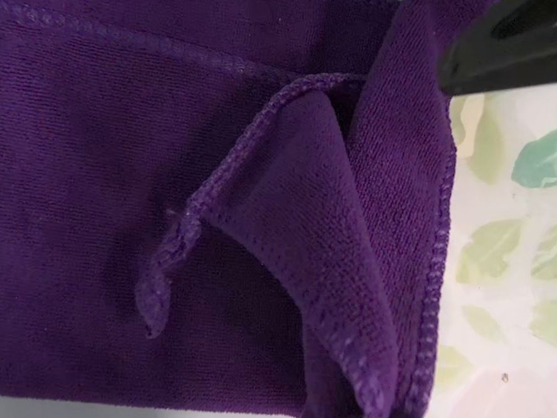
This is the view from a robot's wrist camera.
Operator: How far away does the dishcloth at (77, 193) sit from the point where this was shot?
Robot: About 167 millimetres.
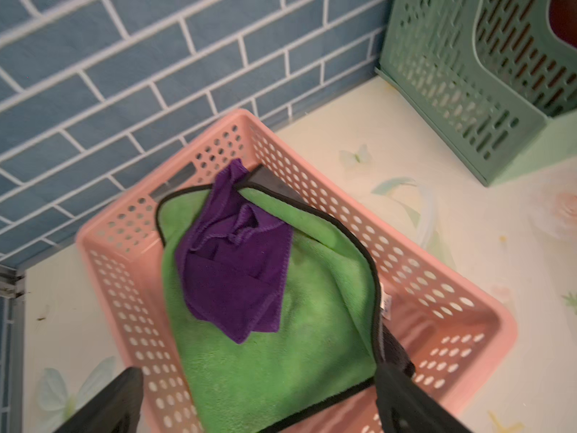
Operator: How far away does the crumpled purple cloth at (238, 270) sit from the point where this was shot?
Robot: About 281 millimetres.
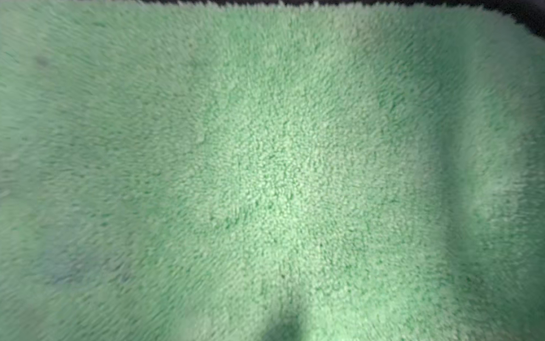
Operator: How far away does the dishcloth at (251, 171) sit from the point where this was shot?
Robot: About 105 millimetres.
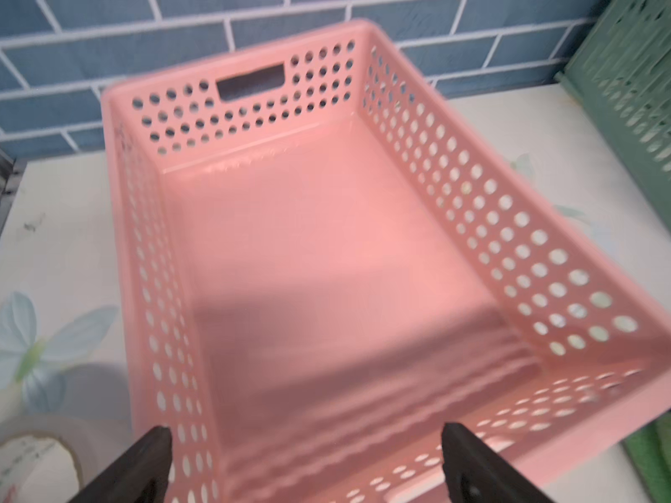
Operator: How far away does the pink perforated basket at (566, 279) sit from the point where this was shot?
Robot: About 180 millimetres.
